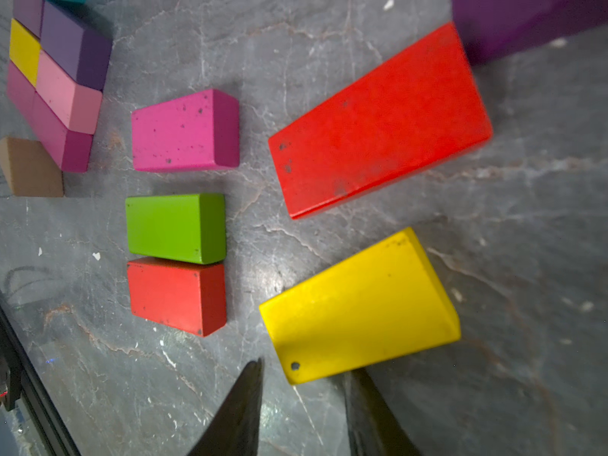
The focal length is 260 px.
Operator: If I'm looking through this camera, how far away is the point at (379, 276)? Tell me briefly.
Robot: From the lens, the point at (379, 276) is about 8cm away.
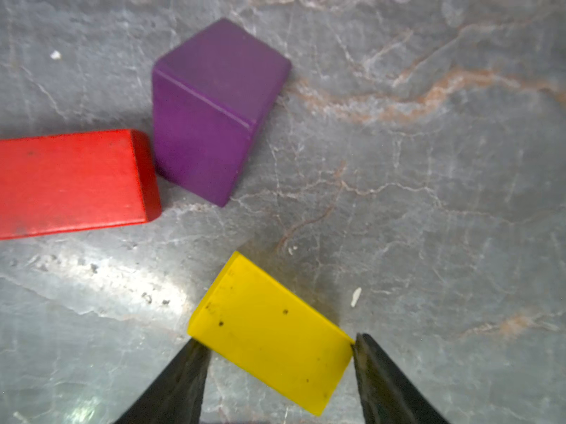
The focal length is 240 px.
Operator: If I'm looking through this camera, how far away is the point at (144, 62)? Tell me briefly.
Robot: From the lens, the point at (144, 62) is about 8cm away.
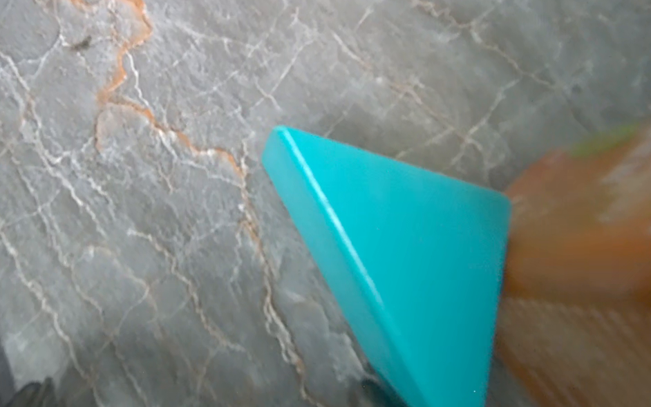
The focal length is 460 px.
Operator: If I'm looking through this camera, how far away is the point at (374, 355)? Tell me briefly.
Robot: From the lens, the point at (374, 355) is about 10cm away.
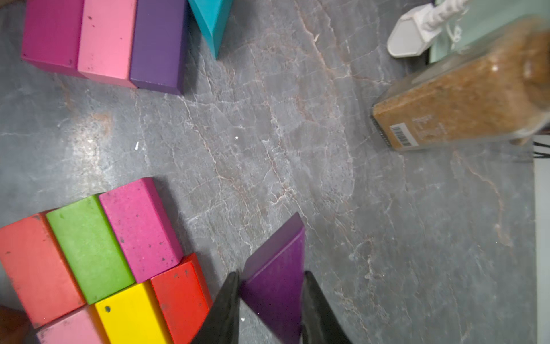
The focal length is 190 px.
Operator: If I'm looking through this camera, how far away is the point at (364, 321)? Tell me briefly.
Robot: From the lens, the point at (364, 321) is about 18cm away.
